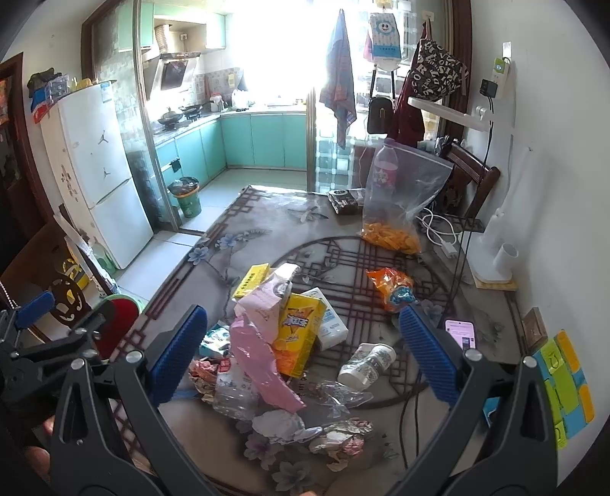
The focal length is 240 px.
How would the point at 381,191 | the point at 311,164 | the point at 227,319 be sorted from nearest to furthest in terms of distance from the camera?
the point at 227,319 < the point at 381,191 < the point at 311,164

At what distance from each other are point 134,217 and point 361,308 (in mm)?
1922

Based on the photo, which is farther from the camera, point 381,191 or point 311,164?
point 311,164

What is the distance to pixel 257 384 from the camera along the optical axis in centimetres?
26.7

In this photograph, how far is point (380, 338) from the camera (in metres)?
0.388

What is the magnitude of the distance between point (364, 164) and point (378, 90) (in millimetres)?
402

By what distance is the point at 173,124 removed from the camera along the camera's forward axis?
2.045 metres

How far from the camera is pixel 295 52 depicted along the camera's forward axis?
227.0 centimetres

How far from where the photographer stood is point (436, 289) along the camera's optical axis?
46.8 centimetres

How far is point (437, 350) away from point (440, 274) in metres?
0.514

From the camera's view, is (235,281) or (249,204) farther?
(249,204)

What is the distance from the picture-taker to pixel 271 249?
0.584 m

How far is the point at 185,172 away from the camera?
86.08 inches

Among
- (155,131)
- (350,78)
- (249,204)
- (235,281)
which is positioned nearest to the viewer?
(235,281)

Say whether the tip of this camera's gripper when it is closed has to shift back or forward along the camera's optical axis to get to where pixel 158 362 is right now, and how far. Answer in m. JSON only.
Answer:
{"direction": "back", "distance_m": 0.068}

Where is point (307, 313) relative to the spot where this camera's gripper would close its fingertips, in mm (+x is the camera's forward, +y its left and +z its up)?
(224, -5, -78)

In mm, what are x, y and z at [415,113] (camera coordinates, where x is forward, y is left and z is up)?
(832, -488, 547)

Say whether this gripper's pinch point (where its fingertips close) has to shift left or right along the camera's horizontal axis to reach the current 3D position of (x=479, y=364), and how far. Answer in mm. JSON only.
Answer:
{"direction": "right", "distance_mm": 62}

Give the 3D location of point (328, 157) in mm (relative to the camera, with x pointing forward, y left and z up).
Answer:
(1232, -133, 447)

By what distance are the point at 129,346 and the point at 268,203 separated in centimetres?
58.4

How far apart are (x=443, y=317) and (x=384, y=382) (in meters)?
0.195

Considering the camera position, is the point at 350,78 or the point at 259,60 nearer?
the point at 350,78

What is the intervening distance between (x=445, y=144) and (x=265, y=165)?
2343mm

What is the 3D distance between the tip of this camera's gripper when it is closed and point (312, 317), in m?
0.233

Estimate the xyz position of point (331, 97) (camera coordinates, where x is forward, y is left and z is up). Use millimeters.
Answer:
(930, -125, 646)

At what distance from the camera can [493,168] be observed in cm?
56.6

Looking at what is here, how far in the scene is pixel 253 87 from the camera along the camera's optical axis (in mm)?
2674
